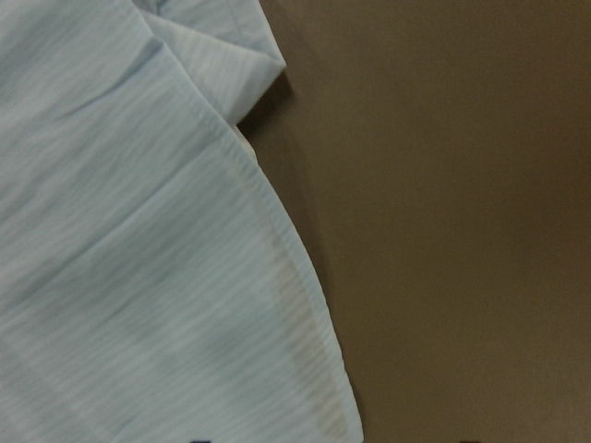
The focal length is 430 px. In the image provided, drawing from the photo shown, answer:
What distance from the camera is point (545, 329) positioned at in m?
0.185

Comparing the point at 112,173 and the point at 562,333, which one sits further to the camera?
the point at 112,173

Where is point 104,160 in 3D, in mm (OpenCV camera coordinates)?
(-92, -29, 206)

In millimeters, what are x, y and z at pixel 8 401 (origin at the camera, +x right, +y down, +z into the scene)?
(-143, 91, 211)

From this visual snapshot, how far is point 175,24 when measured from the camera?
201 mm

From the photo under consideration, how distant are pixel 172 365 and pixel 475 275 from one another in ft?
0.475

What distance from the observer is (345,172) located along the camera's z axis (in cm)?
19.4

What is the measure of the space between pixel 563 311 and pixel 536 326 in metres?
0.013

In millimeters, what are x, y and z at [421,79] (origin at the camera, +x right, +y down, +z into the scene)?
(56, -63, 191)

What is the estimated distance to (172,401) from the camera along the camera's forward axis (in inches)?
7.94

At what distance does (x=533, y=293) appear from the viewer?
0.609 feet

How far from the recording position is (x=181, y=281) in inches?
7.97

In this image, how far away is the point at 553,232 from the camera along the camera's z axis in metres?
0.185

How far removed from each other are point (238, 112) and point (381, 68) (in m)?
0.068

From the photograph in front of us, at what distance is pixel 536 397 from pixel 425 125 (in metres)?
0.129

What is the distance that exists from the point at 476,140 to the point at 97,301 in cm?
19.1

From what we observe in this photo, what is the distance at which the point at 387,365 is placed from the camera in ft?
0.632

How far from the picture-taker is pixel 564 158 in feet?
0.605

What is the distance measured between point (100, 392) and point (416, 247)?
16.5 cm
